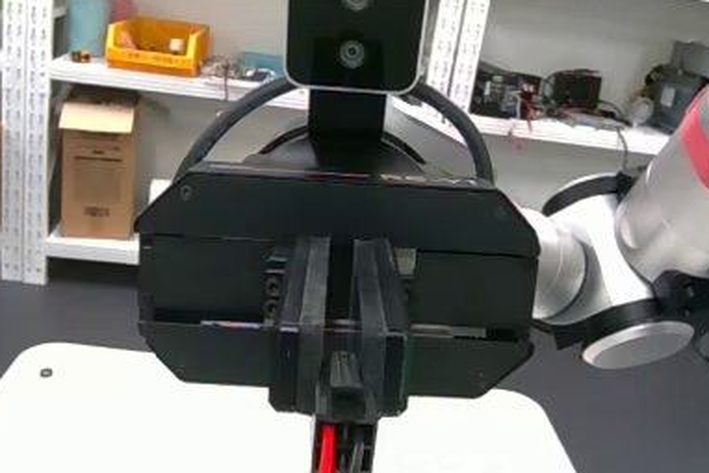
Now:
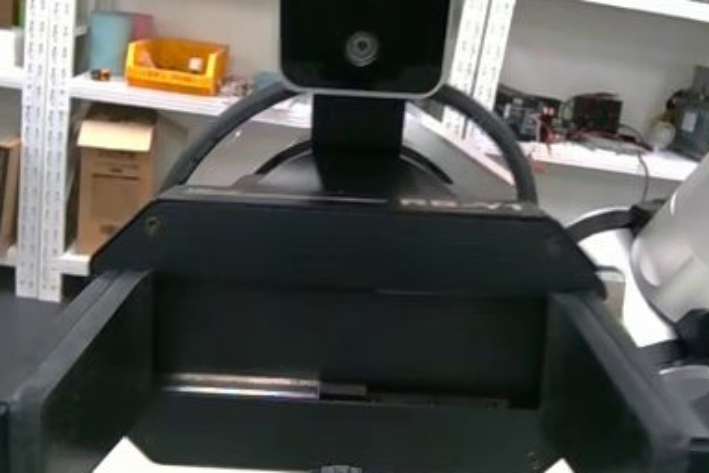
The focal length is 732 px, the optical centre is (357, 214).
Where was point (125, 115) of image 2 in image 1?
[106, 97]
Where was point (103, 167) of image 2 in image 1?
[85, 150]
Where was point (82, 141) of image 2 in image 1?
[64, 124]
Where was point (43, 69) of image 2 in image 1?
[22, 51]
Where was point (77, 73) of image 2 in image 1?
[56, 55]
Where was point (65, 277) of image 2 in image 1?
[50, 259]
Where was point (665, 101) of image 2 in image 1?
[644, 76]
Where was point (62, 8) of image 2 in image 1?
out of view
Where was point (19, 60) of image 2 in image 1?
out of view
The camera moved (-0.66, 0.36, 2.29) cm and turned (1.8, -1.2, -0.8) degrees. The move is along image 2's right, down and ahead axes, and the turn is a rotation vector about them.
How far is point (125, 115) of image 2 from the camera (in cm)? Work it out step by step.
In image 1: (106, 97)
Lens distortion: small
Without the rotation = (106, 97) rotated by (-1.8, 1.2, 0.8) degrees = (126, 118)
Parallax in y = 118 − 115 = 3 px, too small to triangulate
Depth ≈ 274.9 cm
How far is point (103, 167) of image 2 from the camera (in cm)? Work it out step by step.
In image 1: (85, 150)
Lens distortion: small
Without the rotation = (85, 150) rotated by (-1.8, 1.2, 0.8) degrees = (104, 170)
Parallax in y = 170 − 167 = 3 px, too small to triangulate
Depth ≈ 267.9 cm
